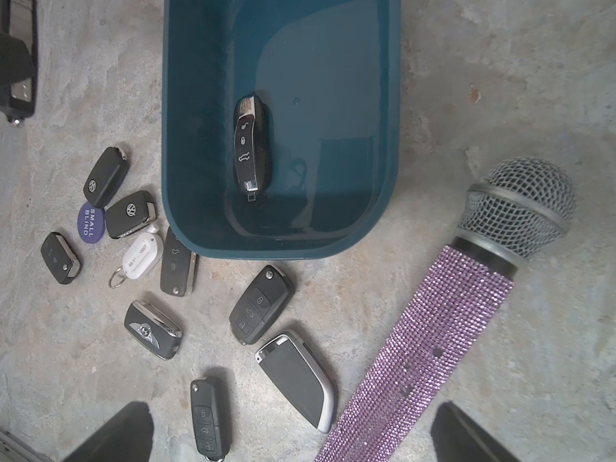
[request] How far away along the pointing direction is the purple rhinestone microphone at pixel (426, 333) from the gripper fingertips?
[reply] Around 7.0 centimeters to go.
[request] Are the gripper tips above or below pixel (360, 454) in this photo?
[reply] In the photo, the gripper tips are above pixel (360, 454).
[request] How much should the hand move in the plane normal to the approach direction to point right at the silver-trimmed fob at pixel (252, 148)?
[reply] Move 3.4 centimeters left and 4.4 centimeters up.
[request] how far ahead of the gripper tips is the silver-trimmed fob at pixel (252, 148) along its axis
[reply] 19.2 centimeters.
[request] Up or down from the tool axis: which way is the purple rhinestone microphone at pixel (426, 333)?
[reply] Move down.
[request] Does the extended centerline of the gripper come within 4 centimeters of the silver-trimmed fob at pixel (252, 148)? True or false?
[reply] False.
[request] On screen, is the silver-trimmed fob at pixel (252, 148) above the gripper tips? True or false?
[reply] True.
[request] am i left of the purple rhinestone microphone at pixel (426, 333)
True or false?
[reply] True.
